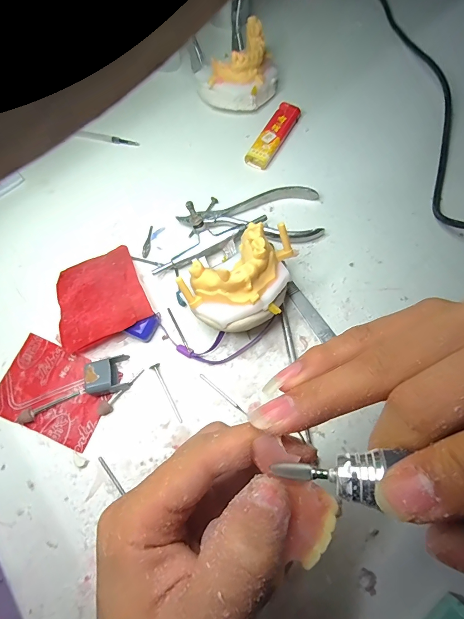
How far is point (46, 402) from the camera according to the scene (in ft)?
0.81

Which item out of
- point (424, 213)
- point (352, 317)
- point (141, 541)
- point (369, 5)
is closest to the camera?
point (141, 541)

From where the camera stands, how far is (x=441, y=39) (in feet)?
1.69

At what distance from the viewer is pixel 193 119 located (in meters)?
0.34

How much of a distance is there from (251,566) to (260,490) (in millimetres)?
25

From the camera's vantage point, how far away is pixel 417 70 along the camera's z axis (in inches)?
14.04

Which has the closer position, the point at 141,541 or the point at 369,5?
the point at 141,541

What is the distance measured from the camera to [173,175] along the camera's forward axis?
0.33 metres

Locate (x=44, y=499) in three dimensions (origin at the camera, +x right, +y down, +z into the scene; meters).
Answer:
(-0.123, 0.125, 0.225)

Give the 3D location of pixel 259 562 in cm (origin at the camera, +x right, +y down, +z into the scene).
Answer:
(0.8, 7.4, 10.1)

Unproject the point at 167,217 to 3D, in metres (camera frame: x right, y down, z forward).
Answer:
(-0.058, -0.082, 0.307)

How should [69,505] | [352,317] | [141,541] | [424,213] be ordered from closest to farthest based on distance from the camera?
[141,541], [69,505], [352,317], [424,213]

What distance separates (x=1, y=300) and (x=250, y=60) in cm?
30.9

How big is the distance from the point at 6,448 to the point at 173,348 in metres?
0.13

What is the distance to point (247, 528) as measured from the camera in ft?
0.35

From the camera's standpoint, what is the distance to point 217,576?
101 millimetres

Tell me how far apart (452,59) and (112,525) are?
2.369 ft

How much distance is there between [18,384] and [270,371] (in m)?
0.19

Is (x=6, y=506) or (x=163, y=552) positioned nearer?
(x=163, y=552)

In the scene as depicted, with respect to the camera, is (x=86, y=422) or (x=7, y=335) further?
(x=7, y=335)

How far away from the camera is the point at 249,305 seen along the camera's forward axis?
0.709 feet

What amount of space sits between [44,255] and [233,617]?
0.969 ft

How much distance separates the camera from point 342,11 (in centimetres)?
40.7
